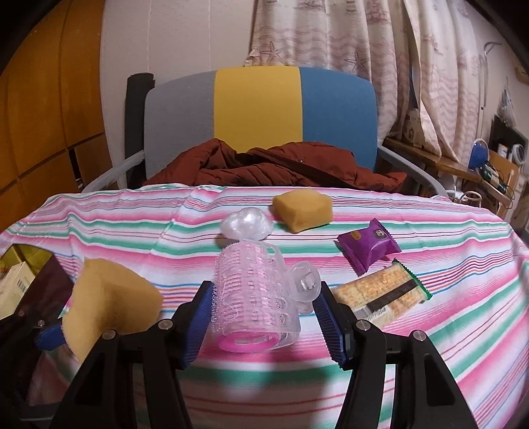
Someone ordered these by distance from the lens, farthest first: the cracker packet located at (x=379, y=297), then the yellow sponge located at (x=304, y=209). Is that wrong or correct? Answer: Wrong
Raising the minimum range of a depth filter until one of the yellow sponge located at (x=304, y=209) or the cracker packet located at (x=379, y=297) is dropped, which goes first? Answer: The cracker packet
